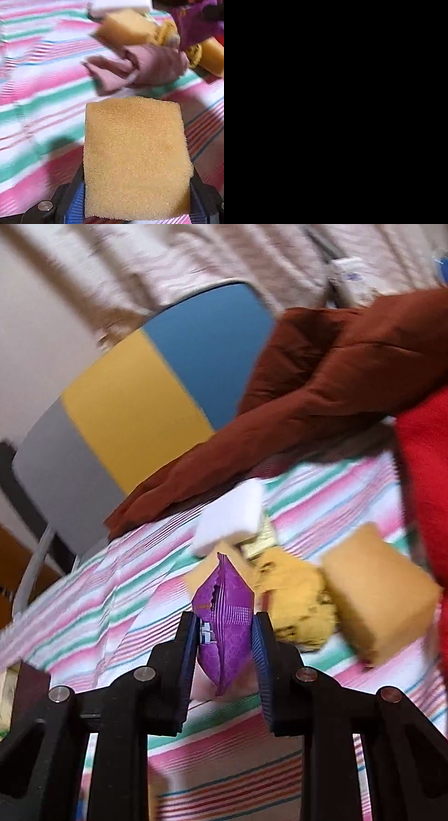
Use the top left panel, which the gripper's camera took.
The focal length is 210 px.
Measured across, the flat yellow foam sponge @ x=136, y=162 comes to 5.3 cm.
